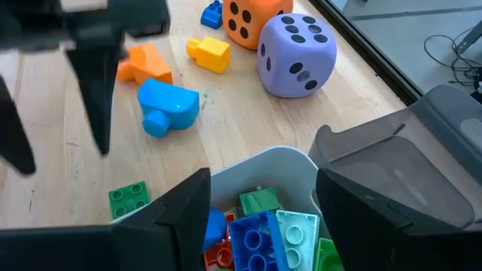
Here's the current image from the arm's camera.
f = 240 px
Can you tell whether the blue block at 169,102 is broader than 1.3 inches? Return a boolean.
true
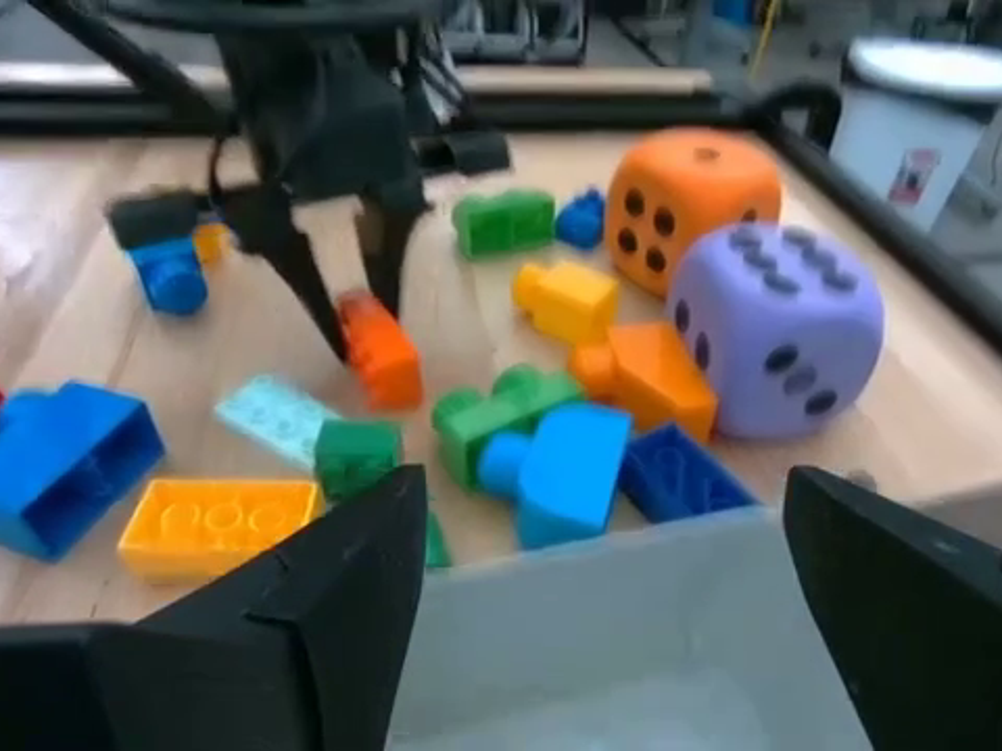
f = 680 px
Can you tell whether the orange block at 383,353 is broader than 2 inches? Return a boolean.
false
